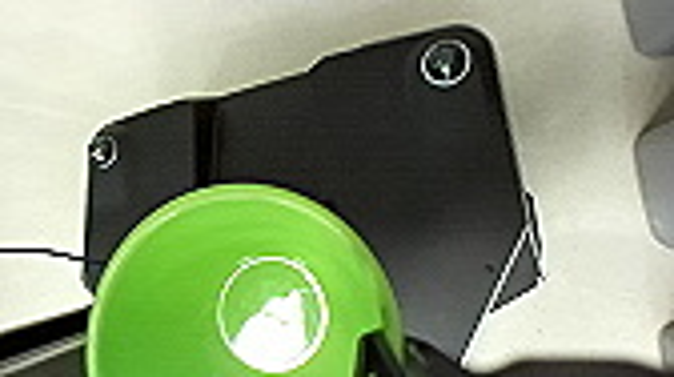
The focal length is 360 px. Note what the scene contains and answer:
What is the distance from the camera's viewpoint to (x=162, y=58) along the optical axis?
0.926m

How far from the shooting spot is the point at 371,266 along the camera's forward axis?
0.154 m

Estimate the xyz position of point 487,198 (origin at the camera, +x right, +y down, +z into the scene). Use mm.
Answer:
(160, 11, 383)

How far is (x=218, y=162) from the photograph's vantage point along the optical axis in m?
0.562

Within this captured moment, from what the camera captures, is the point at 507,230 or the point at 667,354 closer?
the point at 507,230

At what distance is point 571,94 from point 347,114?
43.2cm

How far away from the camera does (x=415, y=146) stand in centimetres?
41.4

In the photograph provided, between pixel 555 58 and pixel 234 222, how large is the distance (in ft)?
2.215

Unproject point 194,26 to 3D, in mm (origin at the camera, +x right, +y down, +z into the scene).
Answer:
(-352, -405, 901)

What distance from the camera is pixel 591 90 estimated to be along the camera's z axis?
0.610 metres

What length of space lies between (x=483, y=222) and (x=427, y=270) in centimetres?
7.8

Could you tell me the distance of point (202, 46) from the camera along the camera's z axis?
0.891m

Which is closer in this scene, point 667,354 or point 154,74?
point 667,354

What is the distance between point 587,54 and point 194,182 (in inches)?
26.58

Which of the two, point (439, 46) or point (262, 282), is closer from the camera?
point (262, 282)

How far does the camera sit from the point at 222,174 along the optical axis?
0.554 m

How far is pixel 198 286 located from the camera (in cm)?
17.2

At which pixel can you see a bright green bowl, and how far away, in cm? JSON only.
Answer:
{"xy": [202, 270], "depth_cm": 17.2}
